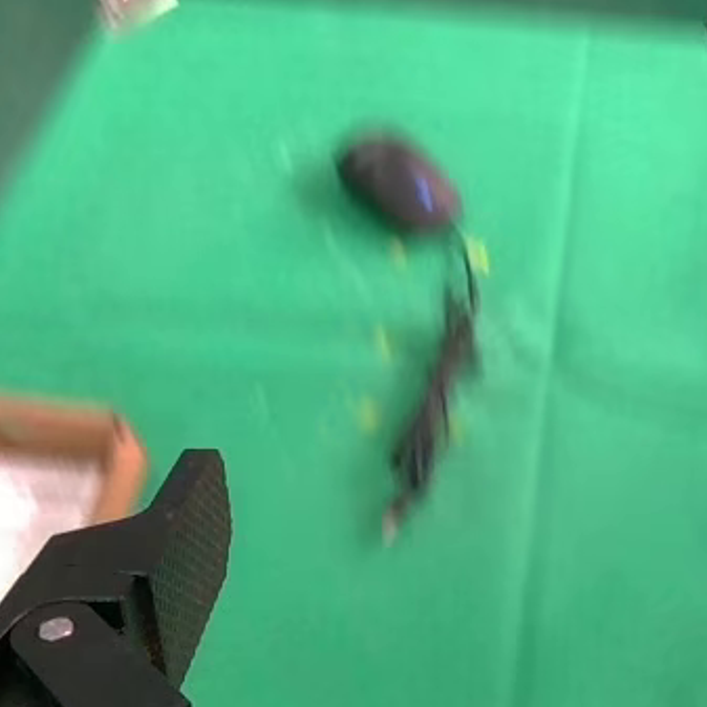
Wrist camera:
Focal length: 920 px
I'm about to grab the mouse at pixel <395, 181>. How wide is it?
Options: 3.9 inches | 1.1 inches | 7.3 inches | 2.1 inches
2.1 inches
What's your best estimate of how long the mouse at pixel <395, 181> is?
Options: 3.7 inches | 6.3 inches
3.7 inches
What distance is the mouse at pixel <395, 181> from the camera at?
Options: 87.4 inches | 165.3 inches | 46.2 inches | 24.4 inches
24.4 inches
